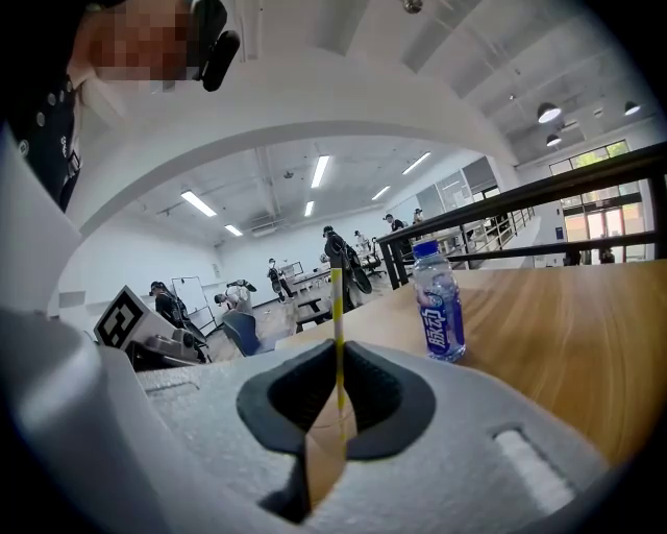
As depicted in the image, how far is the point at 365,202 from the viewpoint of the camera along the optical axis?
5.64 meters

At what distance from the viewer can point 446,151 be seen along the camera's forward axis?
3.55 meters

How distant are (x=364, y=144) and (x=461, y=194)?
10.408 feet

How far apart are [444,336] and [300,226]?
5.49 m

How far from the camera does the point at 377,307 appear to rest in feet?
1.91

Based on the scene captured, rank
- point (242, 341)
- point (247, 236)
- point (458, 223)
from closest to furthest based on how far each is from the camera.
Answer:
point (458, 223) < point (242, 341) < point (247, 236)

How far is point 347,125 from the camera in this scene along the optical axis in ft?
4.12

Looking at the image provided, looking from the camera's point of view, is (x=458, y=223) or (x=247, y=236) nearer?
(x=458, y=223)

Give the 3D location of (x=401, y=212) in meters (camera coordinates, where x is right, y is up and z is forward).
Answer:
(2.436, 1.945, 5.475)

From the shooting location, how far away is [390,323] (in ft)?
1.42

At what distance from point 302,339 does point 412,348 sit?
373 mm

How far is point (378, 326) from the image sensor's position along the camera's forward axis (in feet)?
1.44

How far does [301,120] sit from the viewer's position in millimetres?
1075

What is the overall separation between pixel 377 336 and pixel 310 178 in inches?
181.48

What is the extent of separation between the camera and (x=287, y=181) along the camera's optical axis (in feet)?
12.72

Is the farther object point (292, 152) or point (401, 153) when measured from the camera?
point (401, 153)

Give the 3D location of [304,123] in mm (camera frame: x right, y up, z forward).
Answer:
(-275, 1229, 1093)
